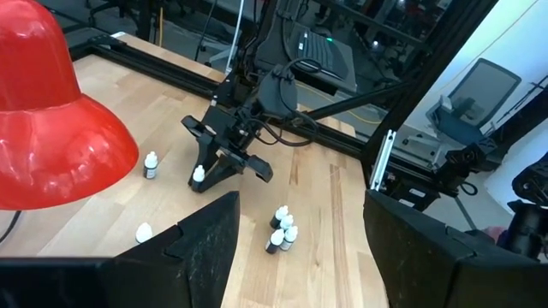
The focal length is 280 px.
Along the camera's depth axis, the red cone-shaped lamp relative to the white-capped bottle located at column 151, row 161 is closer.
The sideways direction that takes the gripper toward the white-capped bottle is left.
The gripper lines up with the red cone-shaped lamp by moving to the left.
